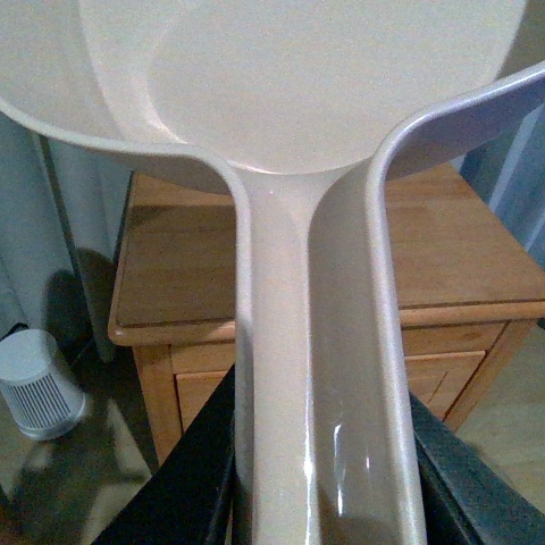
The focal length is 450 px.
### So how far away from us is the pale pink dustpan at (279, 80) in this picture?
0.171 m

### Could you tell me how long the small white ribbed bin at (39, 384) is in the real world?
0.206 m

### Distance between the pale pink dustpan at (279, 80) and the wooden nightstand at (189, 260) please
0.345 m

